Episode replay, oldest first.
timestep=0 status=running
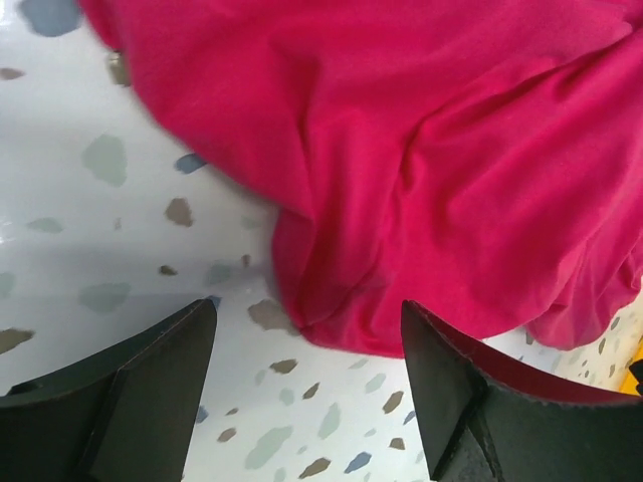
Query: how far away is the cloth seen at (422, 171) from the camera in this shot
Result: ~15.7 cm
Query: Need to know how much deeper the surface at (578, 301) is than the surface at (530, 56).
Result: ~16.1 cm
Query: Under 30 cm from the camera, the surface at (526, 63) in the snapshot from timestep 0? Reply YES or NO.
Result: YES
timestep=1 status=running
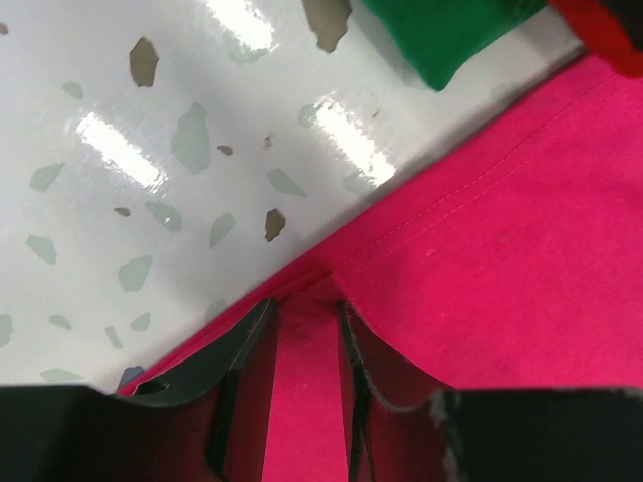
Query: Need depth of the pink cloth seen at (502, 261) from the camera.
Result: ~15.9 cm
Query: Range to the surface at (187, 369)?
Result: ~8.3 cm
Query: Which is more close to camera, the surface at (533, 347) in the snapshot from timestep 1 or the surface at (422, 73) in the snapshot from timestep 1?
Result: The surface at (422, 73) in the snapshot from timestep 1
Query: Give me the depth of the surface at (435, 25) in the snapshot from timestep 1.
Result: ~10.1 cm
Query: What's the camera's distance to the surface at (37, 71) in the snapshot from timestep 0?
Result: ~10.5 cm
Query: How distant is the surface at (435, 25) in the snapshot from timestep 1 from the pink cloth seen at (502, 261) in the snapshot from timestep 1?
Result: ~9.7 cm
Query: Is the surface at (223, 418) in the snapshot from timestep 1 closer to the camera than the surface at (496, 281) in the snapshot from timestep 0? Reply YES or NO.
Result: YES
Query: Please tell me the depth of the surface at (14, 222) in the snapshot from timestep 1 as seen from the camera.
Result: ~13.1 cm
